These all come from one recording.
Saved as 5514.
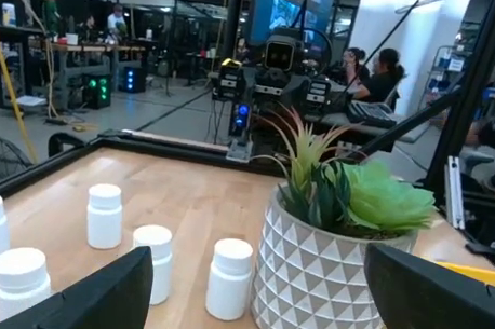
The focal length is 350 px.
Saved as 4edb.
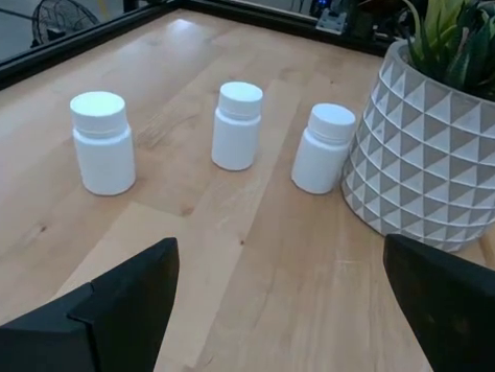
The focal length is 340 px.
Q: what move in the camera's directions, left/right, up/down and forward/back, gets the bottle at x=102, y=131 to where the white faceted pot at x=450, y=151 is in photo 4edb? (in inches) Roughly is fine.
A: 9 inches to the right, 1 inch down, 1 inch back
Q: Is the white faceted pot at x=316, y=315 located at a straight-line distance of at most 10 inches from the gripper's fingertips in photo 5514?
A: yep
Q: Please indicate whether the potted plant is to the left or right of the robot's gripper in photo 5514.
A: right
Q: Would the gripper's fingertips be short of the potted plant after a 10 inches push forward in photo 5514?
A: nope
